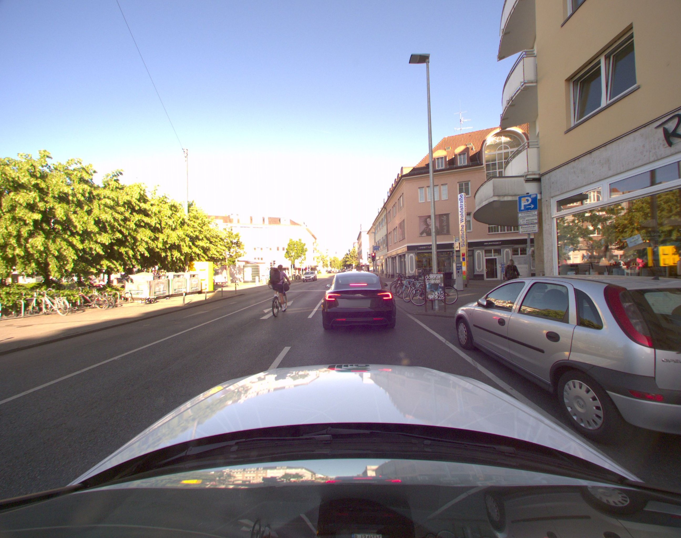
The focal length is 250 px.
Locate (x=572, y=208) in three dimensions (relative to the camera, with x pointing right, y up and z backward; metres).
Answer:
(6.65, 1.70, -7.45)

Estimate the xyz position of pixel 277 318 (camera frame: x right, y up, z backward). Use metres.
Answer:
(-2.20, -1.62, -8.20)

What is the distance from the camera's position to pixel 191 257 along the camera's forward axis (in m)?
20.6

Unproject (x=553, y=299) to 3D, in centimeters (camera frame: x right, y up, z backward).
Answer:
(228, -35, -279)

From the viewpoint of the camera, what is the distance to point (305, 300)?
41.4 feet

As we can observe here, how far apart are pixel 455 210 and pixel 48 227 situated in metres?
28.1

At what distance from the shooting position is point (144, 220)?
14529 millimetres

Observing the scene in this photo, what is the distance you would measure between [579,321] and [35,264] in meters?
16.3

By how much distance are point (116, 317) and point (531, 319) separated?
13.0m

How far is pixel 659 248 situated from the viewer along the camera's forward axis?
18.5 ft

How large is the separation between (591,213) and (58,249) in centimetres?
2015

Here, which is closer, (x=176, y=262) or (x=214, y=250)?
(x=176, y=262)

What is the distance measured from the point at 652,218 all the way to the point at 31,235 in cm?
2275

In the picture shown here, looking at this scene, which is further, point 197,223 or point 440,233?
point 440,233

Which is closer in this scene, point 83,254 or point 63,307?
point 63,307

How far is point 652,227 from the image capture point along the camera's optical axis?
8.52 metres

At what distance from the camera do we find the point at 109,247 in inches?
571

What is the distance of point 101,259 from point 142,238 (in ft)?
6.74

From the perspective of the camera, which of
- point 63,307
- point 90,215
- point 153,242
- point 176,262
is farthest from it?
point 176,262

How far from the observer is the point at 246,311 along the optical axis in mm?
9975

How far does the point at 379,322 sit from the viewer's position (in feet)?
18.8

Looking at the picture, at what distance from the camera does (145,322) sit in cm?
891

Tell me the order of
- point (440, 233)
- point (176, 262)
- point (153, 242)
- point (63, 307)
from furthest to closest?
point (440, 233) > point (176, 262) > point (153, 242) > point (63, 307)
